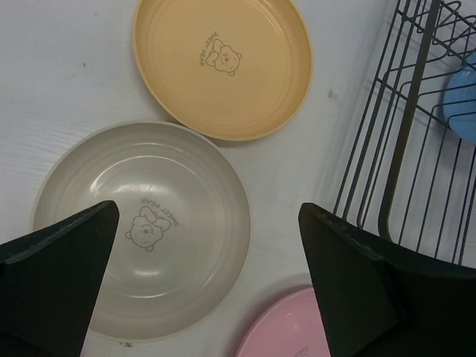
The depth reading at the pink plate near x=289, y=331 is 336 millimetres.
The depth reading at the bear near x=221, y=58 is 341 millimetres.
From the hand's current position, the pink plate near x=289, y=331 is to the right.
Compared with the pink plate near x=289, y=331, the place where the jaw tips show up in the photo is higher.
